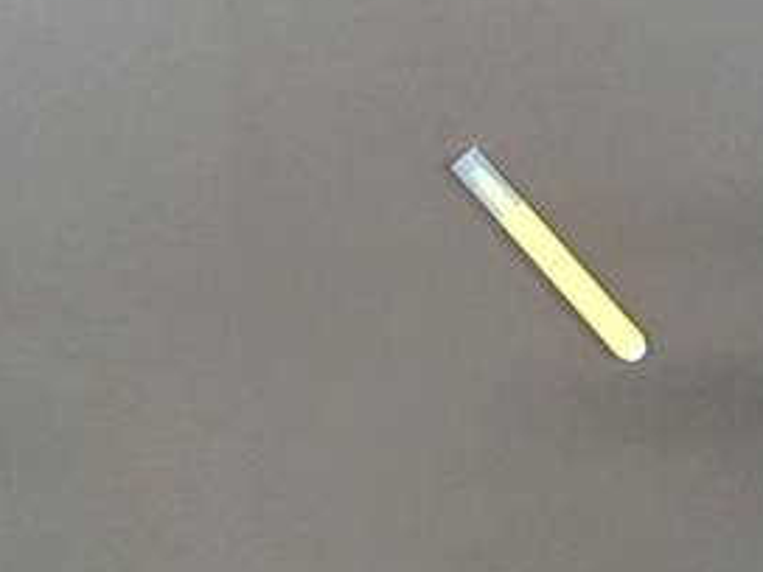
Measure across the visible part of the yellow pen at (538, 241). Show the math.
Actual size ≈ 13.5 cm
Edges: (461, 155), (642, 358)
Size in pixels = sqrt((642 - 461)^2 + (358 - 155)^2) = 272 px
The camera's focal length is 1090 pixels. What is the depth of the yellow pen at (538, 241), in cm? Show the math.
Distance = focal length * actual size / size in pixels = 1090 * 13.5 / 272 = 54.1 cm
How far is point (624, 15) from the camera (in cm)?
50.1
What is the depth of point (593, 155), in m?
0.517
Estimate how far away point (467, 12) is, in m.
0.502
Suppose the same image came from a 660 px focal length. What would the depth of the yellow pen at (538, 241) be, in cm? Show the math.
Distance = focal length * actual size / size in pixels = 660 * 13.5 / 272 = 32.8 cm
